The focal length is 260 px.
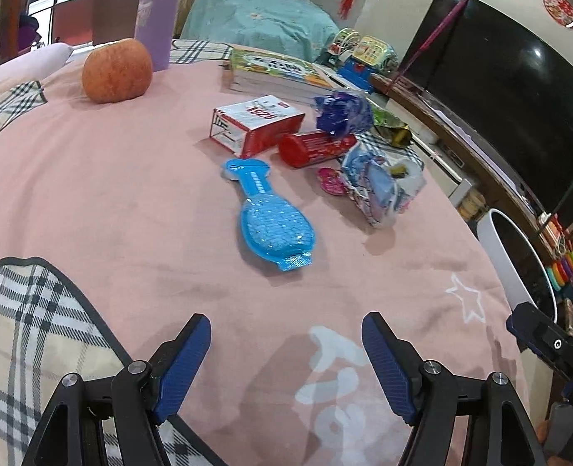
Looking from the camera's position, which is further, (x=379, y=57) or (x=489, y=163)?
(x=379, y=57)

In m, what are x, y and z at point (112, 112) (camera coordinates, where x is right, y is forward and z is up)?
(-0.187, 0.209, 0.134)

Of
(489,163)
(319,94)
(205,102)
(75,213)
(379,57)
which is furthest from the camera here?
(379,57)

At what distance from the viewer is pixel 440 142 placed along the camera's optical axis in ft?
3.514

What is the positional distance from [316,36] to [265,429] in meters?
1.837

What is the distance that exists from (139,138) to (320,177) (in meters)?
0.170

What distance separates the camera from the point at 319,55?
140.7cm

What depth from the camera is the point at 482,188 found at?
0.937m

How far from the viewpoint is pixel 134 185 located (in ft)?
0.521

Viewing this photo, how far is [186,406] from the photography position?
0.089 meters

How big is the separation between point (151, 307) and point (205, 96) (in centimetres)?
26.8

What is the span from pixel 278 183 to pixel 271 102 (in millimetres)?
103

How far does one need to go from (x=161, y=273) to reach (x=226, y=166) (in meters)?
0.100

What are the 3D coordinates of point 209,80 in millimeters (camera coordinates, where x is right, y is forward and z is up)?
(-111, 316, 224)

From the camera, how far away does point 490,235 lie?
0.247m

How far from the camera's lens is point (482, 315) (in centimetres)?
18.4

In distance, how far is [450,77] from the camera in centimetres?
94.8

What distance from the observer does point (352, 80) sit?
130.9cm

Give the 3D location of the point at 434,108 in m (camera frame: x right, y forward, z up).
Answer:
(0.769, 1.068, 0.666)

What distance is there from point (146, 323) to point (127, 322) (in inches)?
0.40

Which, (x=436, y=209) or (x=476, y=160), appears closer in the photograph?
(x=436, y=209)

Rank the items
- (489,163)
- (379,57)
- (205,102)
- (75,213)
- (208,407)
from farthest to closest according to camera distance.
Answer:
(379,57) → (489,163) → (205,102) → (75,213) → (208,407)

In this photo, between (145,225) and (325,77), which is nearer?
(145,225)
